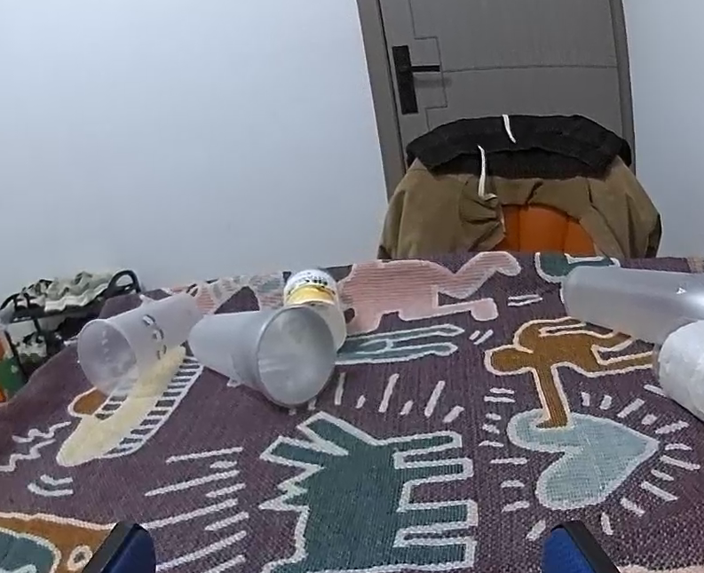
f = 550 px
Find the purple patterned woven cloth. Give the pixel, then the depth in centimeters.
(337, 445), 40.0 centimeters
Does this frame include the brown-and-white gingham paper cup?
no
